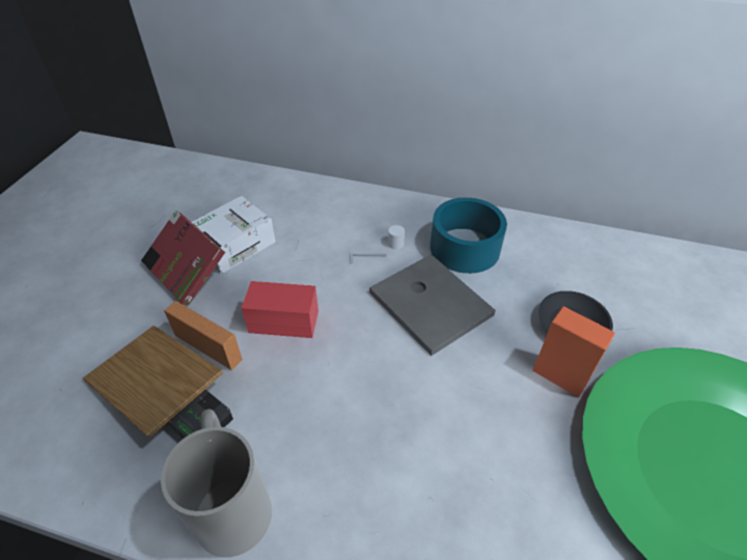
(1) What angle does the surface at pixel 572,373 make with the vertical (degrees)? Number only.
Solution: 0
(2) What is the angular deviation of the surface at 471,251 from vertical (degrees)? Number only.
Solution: 0
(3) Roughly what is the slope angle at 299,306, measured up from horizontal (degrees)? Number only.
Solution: 0
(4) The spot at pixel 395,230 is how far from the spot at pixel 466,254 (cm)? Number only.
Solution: 9.9
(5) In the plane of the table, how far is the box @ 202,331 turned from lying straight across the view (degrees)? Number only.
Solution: 33
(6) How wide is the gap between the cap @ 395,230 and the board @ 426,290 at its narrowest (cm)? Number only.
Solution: 3.8
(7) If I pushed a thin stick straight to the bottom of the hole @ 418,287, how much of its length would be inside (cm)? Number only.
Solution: 0.6
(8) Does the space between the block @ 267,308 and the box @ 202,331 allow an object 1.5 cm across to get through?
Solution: yes
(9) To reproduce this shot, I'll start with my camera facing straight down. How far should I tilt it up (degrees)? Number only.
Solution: 43
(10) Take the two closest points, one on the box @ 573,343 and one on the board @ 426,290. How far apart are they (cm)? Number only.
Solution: 7.2
